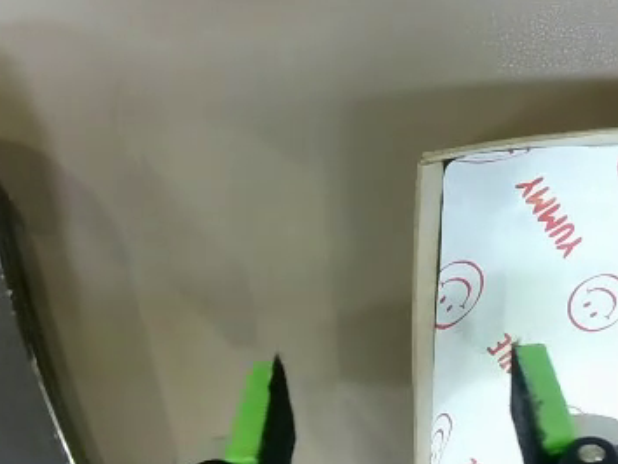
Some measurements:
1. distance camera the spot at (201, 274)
16 centimeters
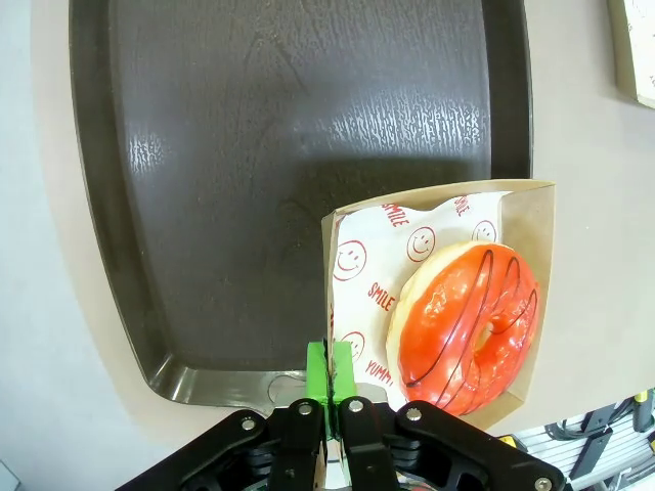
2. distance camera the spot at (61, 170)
23 centimeters
